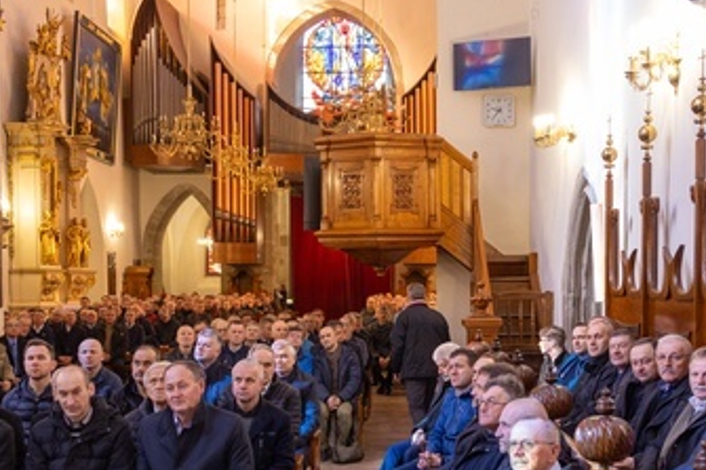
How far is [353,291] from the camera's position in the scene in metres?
23.0

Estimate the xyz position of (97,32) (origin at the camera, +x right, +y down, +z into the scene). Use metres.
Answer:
(-4.04, -3.18, 18.16)

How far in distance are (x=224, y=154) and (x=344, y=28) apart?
653cm

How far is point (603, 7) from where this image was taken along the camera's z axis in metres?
9.40

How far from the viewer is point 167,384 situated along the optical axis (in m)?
4.49

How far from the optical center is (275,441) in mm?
5295

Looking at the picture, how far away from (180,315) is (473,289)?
5.23 meters

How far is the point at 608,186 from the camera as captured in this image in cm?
840

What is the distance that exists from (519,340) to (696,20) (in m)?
5.69

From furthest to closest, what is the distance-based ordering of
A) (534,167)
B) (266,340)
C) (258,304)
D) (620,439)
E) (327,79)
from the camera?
(327,79)
(258,304)
(534,167)
(266,340)
(620,439)

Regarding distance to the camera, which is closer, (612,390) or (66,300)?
(612,390)

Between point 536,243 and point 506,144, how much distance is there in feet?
4.86

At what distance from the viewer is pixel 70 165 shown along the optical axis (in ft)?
52.9

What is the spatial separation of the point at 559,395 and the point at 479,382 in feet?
1.34

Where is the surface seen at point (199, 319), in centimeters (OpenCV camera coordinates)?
(-214, 119, 1557)

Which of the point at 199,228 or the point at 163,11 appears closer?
the point at 163,11

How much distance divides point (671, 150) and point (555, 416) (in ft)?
10.9

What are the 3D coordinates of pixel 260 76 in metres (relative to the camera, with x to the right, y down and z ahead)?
(-1.85, -3.14, 22.77)

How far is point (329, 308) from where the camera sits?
23.1 meters

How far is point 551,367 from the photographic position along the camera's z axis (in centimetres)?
652

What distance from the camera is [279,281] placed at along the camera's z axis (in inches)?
870

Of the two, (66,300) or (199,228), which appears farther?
(199,228)

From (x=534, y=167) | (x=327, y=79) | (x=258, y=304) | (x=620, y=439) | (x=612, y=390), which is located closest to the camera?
(x=620, y=439)
